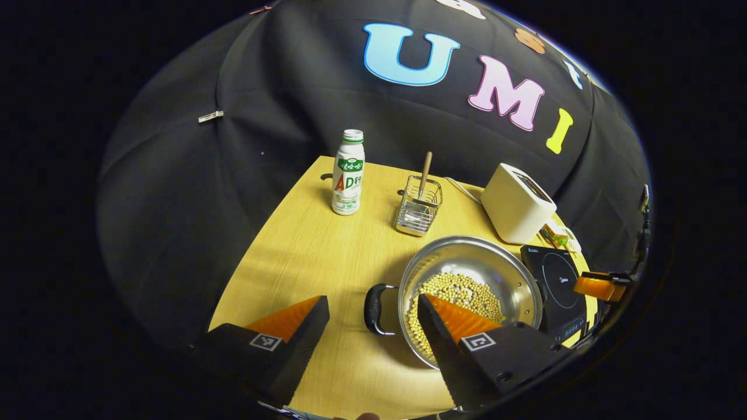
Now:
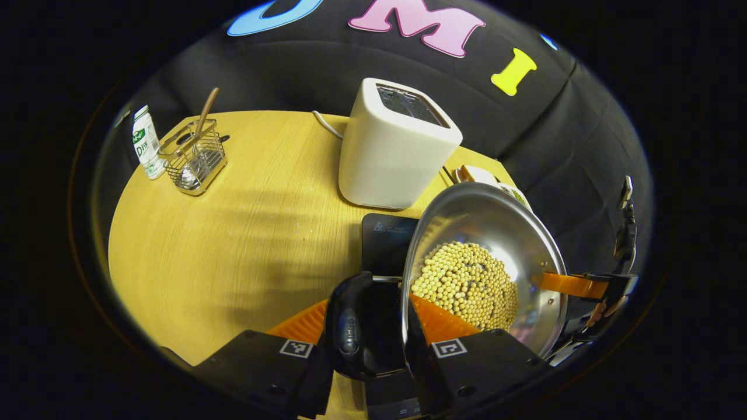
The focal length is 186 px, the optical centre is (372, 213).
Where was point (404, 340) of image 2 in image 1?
on the gripper
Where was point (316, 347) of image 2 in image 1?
on the gripper
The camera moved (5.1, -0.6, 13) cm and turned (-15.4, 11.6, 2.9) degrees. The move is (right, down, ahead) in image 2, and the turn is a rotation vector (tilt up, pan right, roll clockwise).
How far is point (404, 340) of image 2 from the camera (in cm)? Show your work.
In image 1: it moves with the camera, so can't triangulate
Depth by eye ≈ 7.4 cm
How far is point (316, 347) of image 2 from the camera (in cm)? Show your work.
In image 1: it moves with the camera, so can't triangulate
Depth by eye ≈ 6.2 cm
